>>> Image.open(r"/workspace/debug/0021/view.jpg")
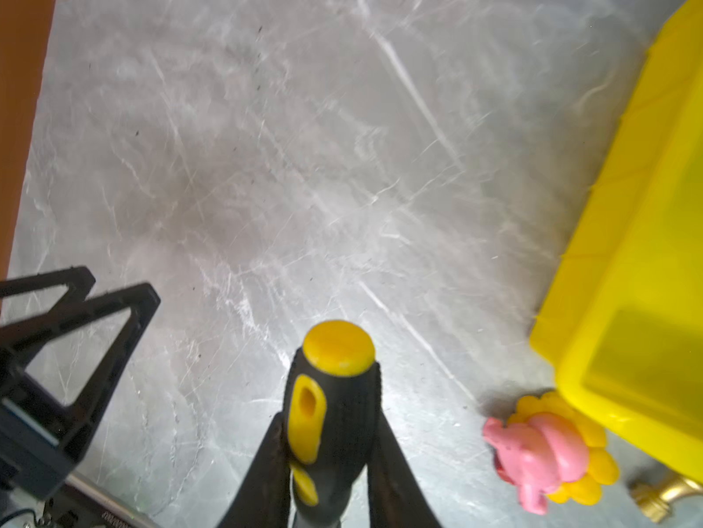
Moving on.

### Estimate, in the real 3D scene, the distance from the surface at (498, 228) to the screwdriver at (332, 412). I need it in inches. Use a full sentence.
The straight-line distance between the surface at (498, 228) and the screwdriver at (332, 412) is 8.1 inches.

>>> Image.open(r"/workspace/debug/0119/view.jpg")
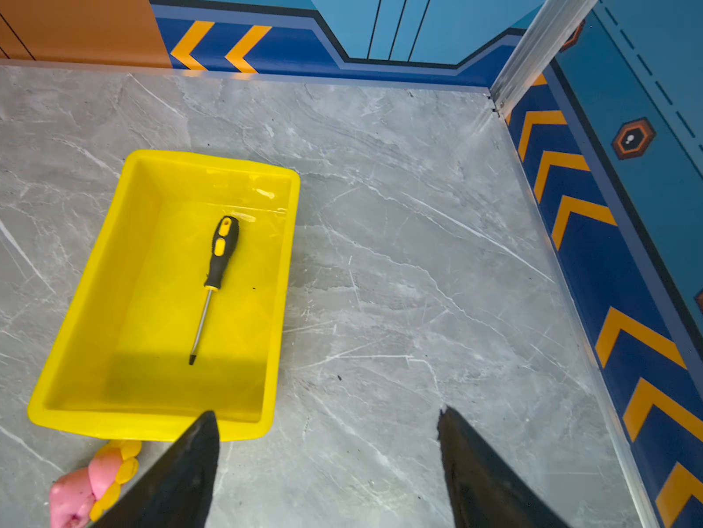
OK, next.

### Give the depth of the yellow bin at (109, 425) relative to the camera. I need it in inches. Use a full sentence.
The picture puts the yellow bin at (109, 425) at a depth of 8.2 inches.

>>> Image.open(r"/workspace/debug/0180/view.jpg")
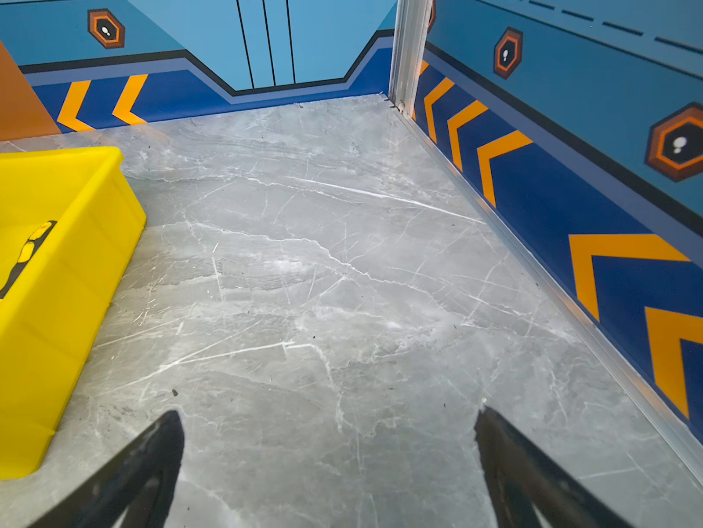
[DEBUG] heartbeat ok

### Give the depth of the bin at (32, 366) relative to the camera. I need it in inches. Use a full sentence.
The distance from the camera to the bin at (32, 366) is 6.4 inches.

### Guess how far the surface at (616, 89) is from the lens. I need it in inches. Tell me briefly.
The surface at (616, 89) is at a depth of 9.9 inches.

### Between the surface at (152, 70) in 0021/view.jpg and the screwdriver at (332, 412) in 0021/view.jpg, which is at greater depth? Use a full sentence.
Of the surface at (152, 70) in 0021/view.jpg and the screwdriver at (332, 412) in 0021/view.jpg, the camera is farther from the surface at (152, 70) in 0021/view.jpg.

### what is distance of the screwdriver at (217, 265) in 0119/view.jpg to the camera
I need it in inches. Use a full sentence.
Relative to the camera, the screwdriver at (217, 265) in 0119/view.jpg sits at a depth of 12.4 inches.

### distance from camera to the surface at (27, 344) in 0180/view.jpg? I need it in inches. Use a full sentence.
Measured from the camera, the surface at (27, 344) in 0180/view.jpg is 6.3 inches away.

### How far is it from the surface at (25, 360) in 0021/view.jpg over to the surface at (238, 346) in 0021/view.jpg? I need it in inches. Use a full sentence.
In the real scene, the surface at (25, 360) in 0021/view.jpg and the surface at (238, 346) in 0021/view.jpg are separated by 6.7 inches, point to point.

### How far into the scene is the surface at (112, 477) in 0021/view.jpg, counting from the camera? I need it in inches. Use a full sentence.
The surface at (112, 477) in 0021/view.jpg appears at a camera distance of 12.0 inches.

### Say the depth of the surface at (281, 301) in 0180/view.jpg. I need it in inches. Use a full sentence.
Relative to the camera, the surface at (281, 301) in 0180/view.jpg sits at a depth of 9.9 inches.

